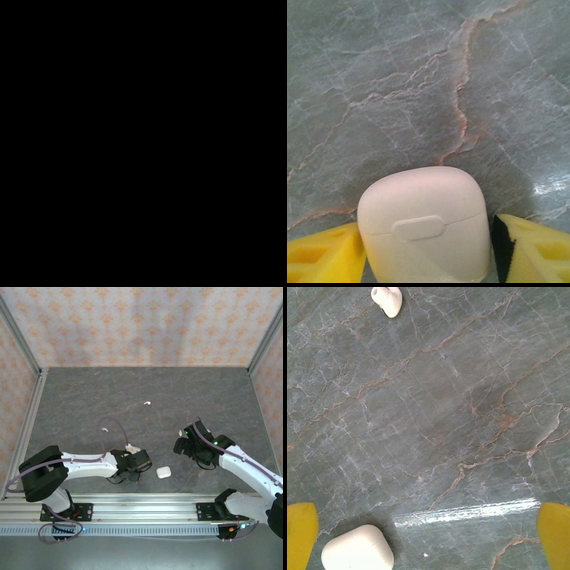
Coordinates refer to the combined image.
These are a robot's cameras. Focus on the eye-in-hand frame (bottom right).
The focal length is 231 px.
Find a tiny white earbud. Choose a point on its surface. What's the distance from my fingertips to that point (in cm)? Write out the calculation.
Where the fingertips would meet: pixel (427, 513), depth ≈ 9.3 cm
Tiny white earbud: pixel (387, 300), depth ≈ 15.7 cm
Forward = object depth - fingertip depth = 15.7 - 9.3 = 6.4 cm
Right of the fingertips ≈ -2.7 cm
Down from the fingertips ≈ -12.2 cm
Distance = √(forward² + right² + down²) = √(6.4² + (-2.7)² + (-12.2)²) = 14.0 cm
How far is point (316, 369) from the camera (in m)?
0.19
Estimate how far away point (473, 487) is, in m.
0.17
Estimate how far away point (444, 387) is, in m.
0.17
